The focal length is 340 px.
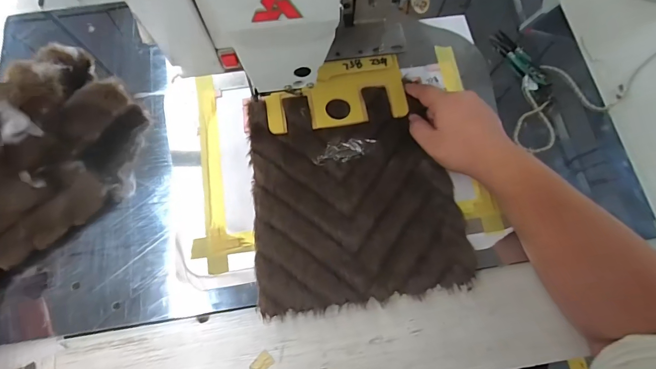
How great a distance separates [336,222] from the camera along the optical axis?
0.399 meters

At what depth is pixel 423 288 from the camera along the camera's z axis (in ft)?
1.258

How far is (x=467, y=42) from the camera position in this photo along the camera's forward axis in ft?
1.609

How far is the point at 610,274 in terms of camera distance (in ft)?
1.104

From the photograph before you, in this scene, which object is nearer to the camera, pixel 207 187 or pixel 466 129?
pixel 466 129

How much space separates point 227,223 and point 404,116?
0.261 m

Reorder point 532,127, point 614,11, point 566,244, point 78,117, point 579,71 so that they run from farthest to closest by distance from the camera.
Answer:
point 614,11 > point 579,71 > point 532,127 > point 78,117 > point 566,244

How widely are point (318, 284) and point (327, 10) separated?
0.271 m

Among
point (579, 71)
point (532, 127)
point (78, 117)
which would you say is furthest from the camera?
point (579, 71)

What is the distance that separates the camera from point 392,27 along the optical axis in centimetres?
47.3

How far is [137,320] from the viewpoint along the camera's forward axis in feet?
1.249

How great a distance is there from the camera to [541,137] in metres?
0.448

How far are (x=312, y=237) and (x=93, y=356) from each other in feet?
0.925

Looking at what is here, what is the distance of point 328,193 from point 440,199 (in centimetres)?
13.6

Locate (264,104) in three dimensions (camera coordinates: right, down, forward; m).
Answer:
(-0.083, -0.104, 0.444)

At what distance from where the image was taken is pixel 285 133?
431 mm

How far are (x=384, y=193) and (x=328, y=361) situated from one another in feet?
0.663

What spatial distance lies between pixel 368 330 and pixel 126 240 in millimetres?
303

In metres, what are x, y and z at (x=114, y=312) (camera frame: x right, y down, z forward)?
(-0.238, 0.143, 0.380)

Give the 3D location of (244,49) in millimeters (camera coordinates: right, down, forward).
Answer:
(-75, -122, 307)

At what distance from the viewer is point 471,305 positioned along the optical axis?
1.318ft

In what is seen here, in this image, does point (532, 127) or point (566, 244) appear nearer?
point (566, 244)

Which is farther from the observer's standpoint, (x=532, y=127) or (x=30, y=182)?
(x=532, y=127)
